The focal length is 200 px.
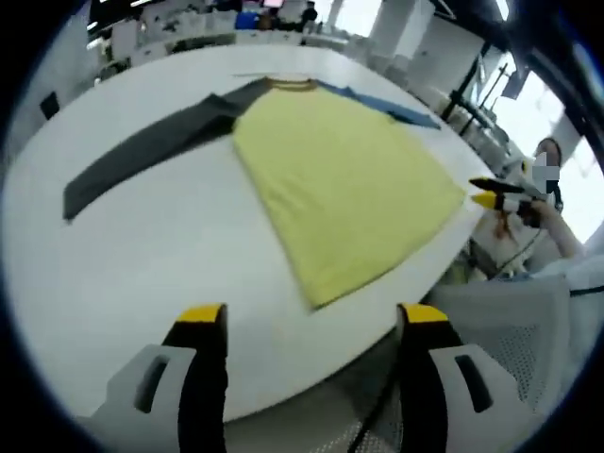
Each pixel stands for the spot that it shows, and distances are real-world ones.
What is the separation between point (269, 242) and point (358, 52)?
2.607 m

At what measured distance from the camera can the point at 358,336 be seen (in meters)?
0.149

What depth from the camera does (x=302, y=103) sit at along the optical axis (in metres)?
0.340

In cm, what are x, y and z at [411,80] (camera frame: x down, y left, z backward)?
(-347.7, -253.0, -360.1)

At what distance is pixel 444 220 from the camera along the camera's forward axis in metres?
0.260

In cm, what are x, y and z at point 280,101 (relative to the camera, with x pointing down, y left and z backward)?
(-22.4, 5.5, -32.7)

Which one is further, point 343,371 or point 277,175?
point 277,175

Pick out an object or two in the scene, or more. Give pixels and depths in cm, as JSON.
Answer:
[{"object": "garment", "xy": [344, 185], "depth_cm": 23.9}]

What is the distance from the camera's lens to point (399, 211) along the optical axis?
24.0 centimetres

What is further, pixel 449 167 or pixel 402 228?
pixel 449 167

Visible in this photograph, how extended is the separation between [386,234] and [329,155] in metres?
0.131

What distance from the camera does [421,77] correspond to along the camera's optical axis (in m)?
3.360

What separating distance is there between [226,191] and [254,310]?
124 mm

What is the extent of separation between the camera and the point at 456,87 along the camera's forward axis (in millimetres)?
2815

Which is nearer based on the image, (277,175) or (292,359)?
(292,359)

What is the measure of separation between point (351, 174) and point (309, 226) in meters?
0.106

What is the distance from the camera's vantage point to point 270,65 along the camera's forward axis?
0.480 meters

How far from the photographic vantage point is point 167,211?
0.166 metres
